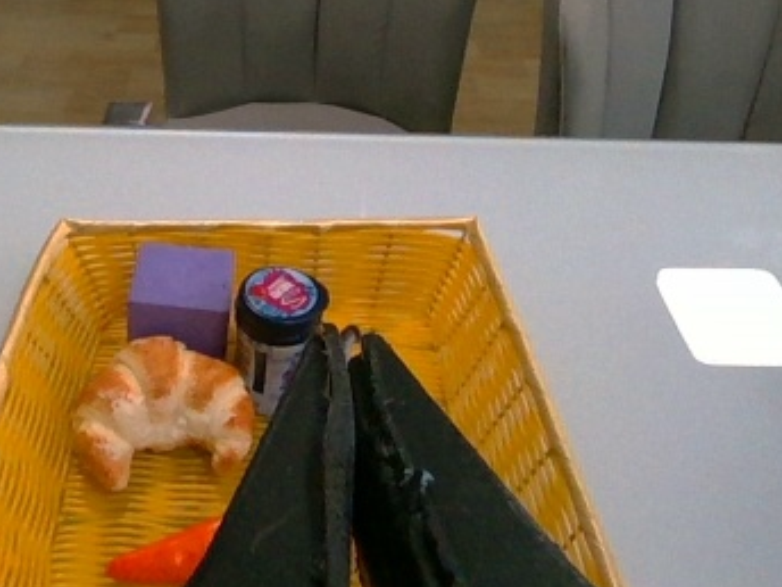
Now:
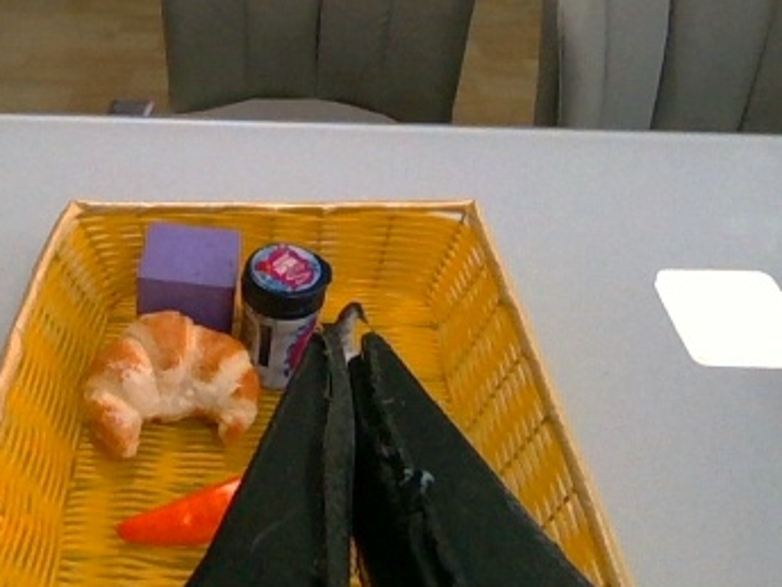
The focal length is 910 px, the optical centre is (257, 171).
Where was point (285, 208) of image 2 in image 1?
[280, 226]
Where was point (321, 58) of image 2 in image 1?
[320, 61]
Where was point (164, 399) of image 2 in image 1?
[156, 428]
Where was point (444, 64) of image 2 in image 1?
[444, 68]
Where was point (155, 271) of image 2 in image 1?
[147, 294]
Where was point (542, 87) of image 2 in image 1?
[543, 91]
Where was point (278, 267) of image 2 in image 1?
[273, 291]
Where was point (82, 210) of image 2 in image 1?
[73, 229]
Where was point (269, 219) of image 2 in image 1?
[264, 238]
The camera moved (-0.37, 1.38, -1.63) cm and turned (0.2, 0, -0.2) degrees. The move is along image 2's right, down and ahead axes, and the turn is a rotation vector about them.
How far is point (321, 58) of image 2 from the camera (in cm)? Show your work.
Match in image 1: (320, 61)
Lens distortion: small
With the camera's turn undone = (320, 61) rotated by (-0.2, 0, 0.2) degrees = (320, 64)
Disparity in y = 64 - 58 = 6 px, too small to triangulate
Estimated depth: about 137.8 cm
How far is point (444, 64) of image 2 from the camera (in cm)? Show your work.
Match in image 1: (444, 68)
Lens distortion: small
With the camera's turn undone = (444, 68) rotated by (-0.2, 0, 0.2) degrees = (444, 72)
Disparity in y = 72 - 64 = 8 px, too small to triangulate
Estimated depth: about 127.9 cm
